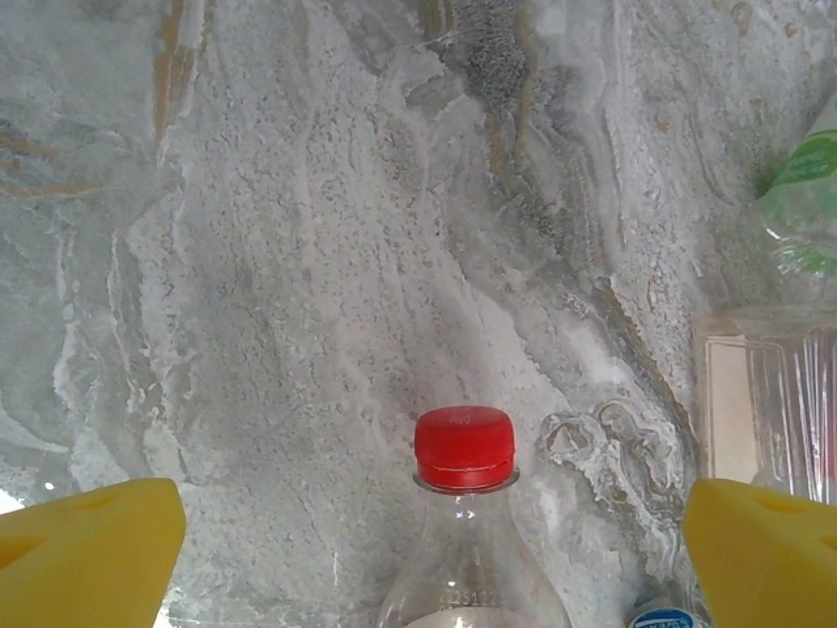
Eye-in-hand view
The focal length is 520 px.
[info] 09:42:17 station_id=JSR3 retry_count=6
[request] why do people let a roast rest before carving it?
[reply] resting helps the meat hold on to its juices so less runs out when you cut it.
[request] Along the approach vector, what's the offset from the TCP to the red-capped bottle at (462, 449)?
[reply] 4.6 cm
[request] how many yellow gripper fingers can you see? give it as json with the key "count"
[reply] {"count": 2}
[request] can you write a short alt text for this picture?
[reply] a clear plastic bottle with a red cap between two yellow gripper fingers, against a grey stone-look surface.
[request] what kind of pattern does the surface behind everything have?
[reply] it has a stone-like, marbled pattern with pale streaks and some brownish veins.
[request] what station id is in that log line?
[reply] the station id is JSR3.
